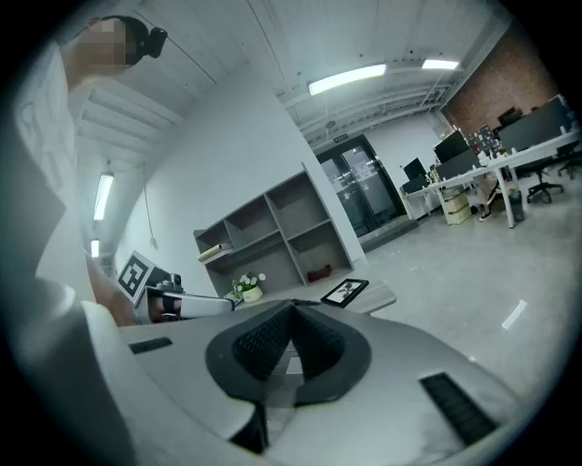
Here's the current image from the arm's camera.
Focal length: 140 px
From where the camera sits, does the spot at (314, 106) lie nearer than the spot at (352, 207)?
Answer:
yes
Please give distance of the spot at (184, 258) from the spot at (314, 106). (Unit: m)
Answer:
2.91
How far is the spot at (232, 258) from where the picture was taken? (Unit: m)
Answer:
0.94
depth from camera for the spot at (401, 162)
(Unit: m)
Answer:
2.77
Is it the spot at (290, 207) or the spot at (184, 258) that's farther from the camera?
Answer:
spot at (184, 258)
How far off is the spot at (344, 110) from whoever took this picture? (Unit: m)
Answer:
2.11
